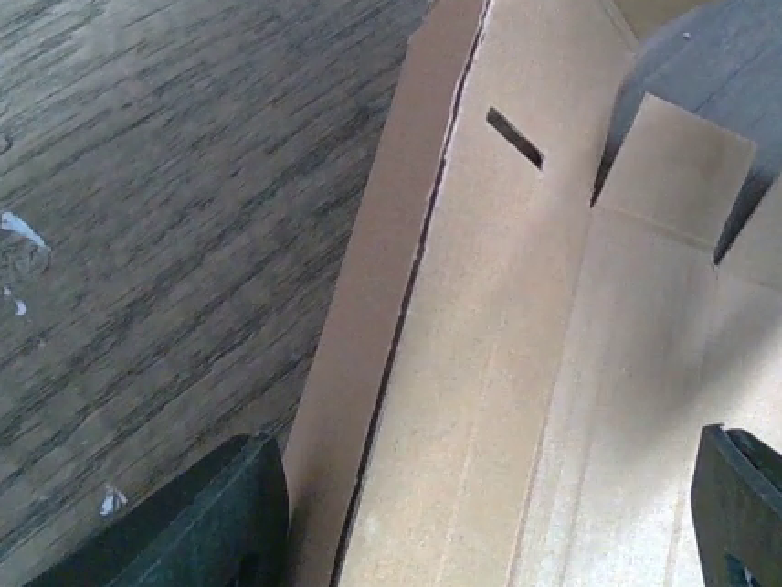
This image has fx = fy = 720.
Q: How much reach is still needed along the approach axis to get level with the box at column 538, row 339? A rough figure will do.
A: That'd be 9 cm.
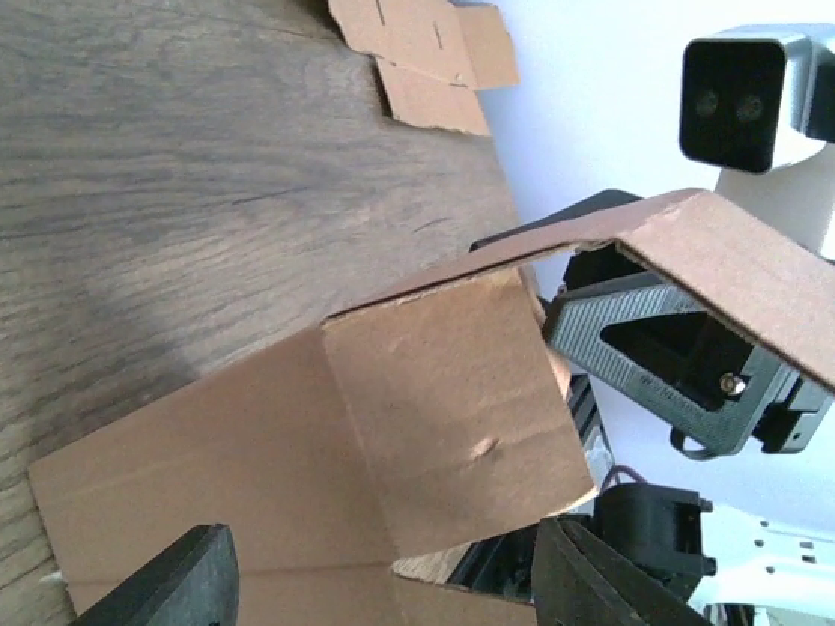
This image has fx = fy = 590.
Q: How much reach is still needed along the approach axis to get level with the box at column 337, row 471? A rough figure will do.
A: That'd be 3 cm.
